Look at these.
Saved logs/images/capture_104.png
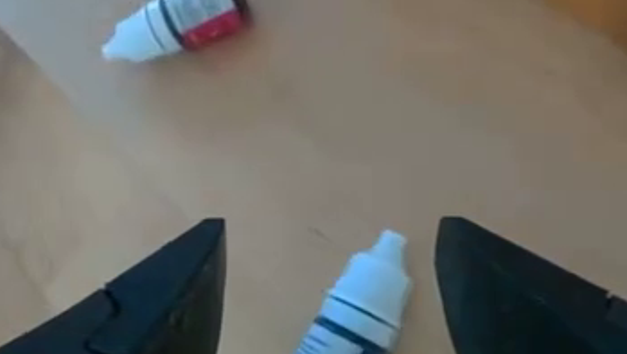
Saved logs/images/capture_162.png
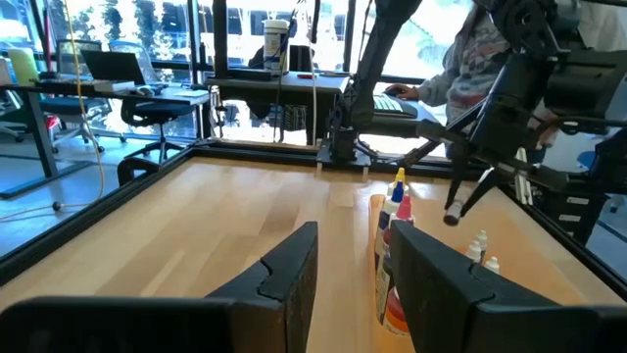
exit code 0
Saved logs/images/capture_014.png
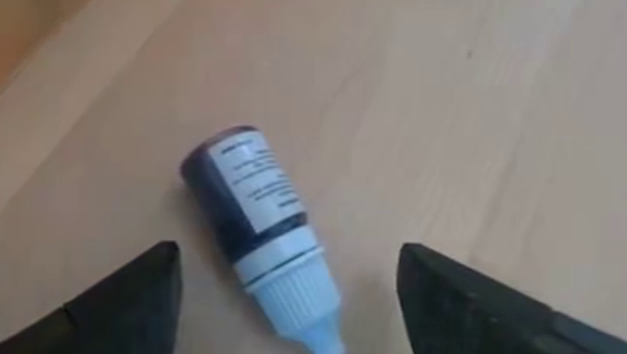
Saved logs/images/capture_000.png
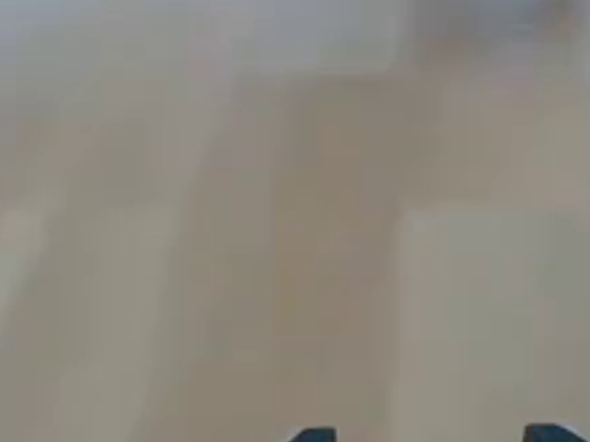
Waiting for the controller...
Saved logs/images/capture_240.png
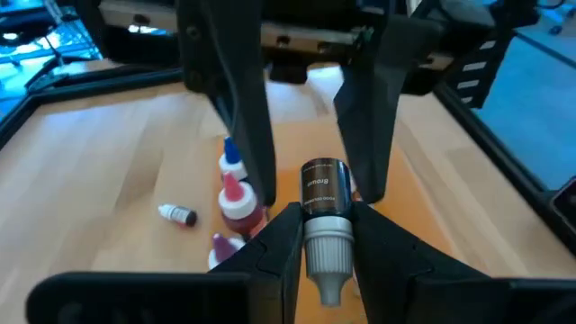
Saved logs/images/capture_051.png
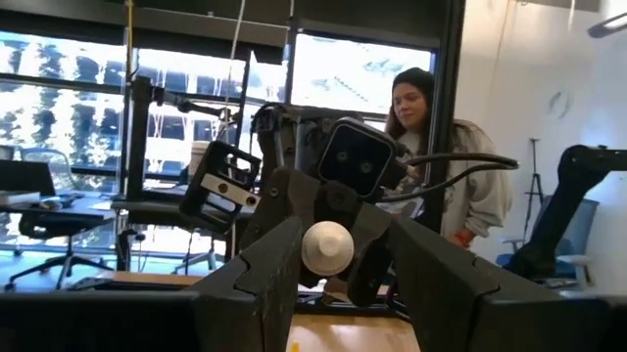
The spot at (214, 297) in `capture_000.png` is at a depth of 18 cm.
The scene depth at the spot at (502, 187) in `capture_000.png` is 20 cm.
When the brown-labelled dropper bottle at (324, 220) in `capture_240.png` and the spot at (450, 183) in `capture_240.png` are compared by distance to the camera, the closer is the brown-labelled dropper bottle at (324, 220) in `capture_240.png`.
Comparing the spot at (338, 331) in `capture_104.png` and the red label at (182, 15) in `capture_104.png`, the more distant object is the red label at (182, 15) in `capture_104.png`.
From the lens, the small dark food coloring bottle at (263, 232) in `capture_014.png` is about 10 cm away.
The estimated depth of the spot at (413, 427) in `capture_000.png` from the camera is 16 cm.
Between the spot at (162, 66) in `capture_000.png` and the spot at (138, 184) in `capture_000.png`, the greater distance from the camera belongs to the spot at (162, 66) in `capture_000.png`.
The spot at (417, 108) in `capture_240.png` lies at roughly 44 cm from the camera.
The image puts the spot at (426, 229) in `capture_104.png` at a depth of 15 cm.
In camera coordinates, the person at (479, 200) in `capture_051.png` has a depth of 124 cm.
